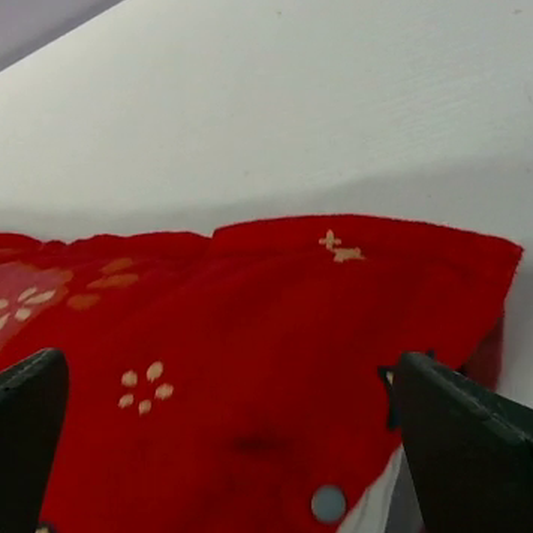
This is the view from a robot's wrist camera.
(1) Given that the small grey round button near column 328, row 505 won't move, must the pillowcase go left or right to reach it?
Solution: Right
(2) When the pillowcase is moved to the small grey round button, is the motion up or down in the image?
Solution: Down
